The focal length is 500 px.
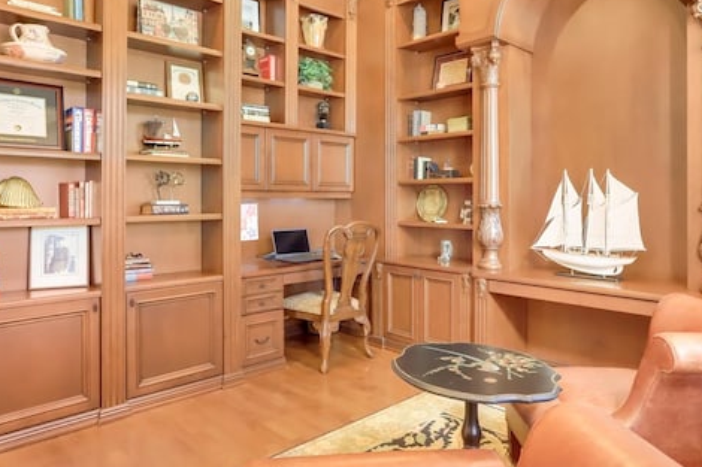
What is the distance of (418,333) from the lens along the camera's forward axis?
4.05 metres

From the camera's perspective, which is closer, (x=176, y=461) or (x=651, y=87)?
(x=176, y=461)

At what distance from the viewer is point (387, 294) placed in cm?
429

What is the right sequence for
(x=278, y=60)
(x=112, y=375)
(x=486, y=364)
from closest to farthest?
1. (x=486, y=364)
2. (x=112, y=375)
3. (x=278, y=60)

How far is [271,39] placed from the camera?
13.2ft

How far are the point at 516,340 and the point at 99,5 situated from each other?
3595mm

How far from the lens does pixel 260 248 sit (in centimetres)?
434

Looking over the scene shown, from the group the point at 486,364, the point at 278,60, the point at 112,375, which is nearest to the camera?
the point at 486,364

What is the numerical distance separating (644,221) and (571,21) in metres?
1.54

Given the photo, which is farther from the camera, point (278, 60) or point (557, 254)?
point (278, 60)

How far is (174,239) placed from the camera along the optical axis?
12.0 feet

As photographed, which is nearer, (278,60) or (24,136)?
(24,136)

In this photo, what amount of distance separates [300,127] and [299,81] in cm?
44

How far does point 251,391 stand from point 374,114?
2.51 metres

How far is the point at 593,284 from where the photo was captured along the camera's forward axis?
3035 mm

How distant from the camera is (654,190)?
3.20m

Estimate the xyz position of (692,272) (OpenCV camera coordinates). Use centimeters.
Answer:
(190, 21, 274)

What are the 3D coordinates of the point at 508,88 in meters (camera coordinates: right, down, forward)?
(1.14, -1.04, 3.50)

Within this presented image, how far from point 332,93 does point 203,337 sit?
2.34 meters

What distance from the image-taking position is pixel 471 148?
413cm

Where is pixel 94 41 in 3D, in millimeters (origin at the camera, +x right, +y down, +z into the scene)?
(-1572, -1188, 3047)

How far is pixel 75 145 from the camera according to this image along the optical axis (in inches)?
116

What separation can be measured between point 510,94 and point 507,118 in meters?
0.17
